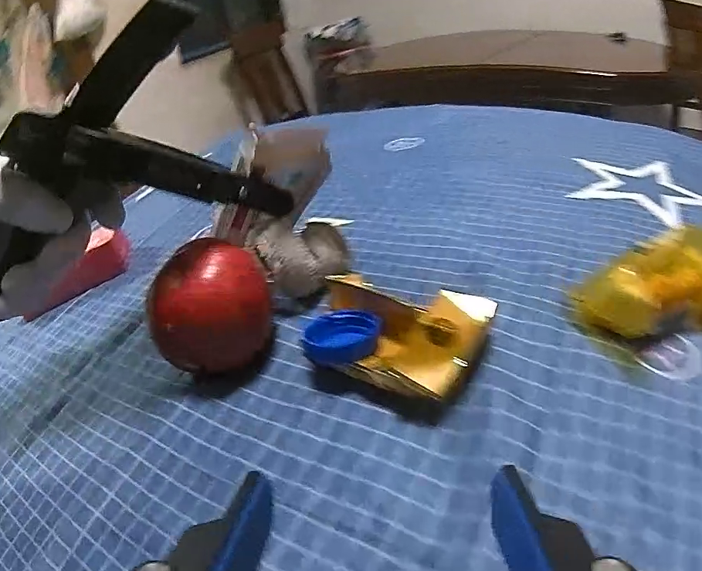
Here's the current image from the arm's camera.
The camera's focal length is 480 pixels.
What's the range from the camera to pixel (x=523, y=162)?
43.6cm.
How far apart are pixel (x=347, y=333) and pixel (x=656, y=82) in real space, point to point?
99.0cm.
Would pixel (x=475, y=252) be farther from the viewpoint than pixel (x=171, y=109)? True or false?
False.
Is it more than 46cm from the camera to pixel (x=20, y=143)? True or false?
False.
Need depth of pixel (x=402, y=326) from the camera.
22.8cm.
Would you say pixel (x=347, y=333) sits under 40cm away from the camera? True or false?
True.
